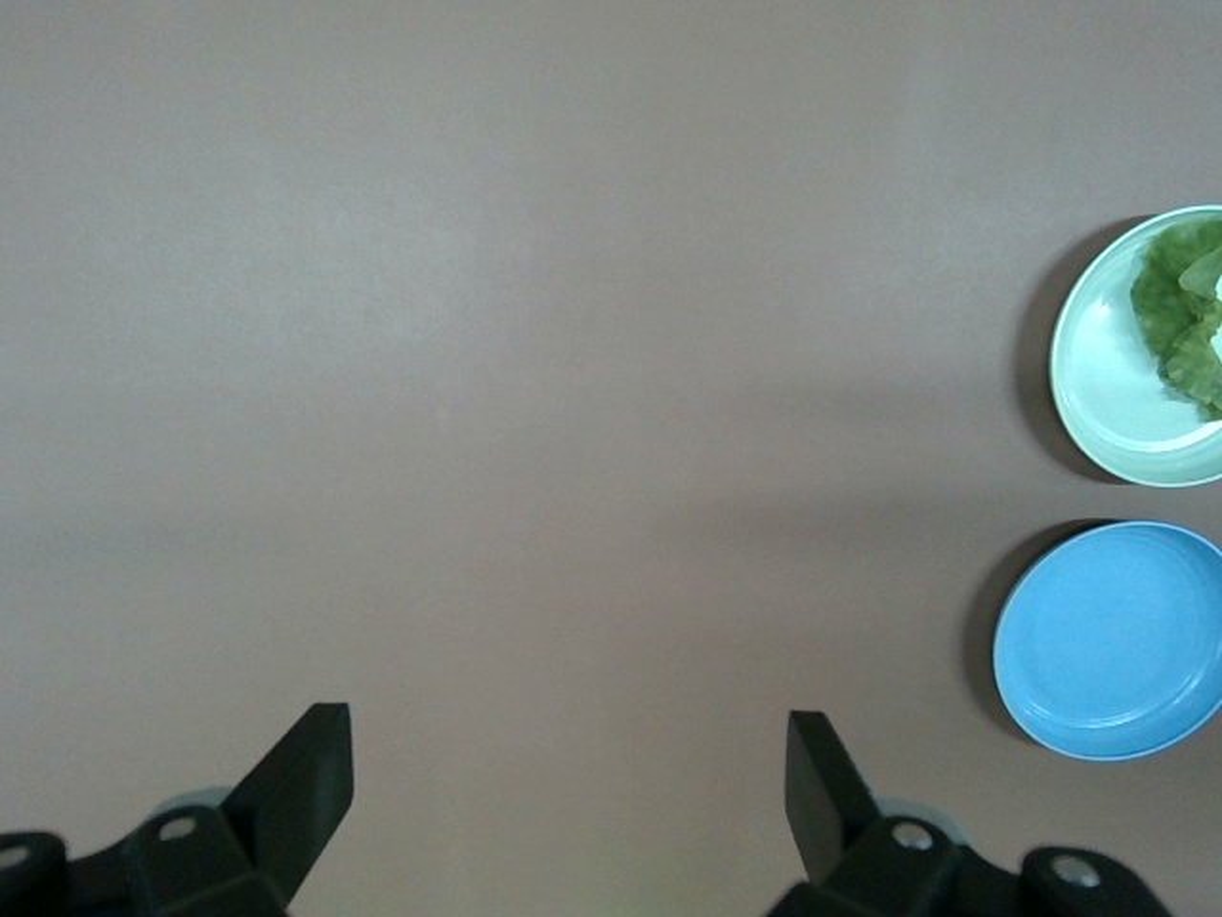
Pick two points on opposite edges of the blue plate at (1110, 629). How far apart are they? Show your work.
Real size ≈ 19.0 cm
Edges: (1108, 526), (1108, 759)
Size in the image = 759 - 526 = 233 px
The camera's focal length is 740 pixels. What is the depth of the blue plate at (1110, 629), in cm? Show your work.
Distance from the camera = focal length * real size / size in the image = 740 * 19.0 / 233 = 60.3 cm
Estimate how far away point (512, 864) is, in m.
0.620
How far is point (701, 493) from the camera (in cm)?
56.3
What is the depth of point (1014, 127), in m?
0.518
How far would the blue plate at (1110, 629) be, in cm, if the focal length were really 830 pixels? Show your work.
Distance from the camera = focal length * real size / size in the image = 830 * 19.0 / 233 = 67.7 cm
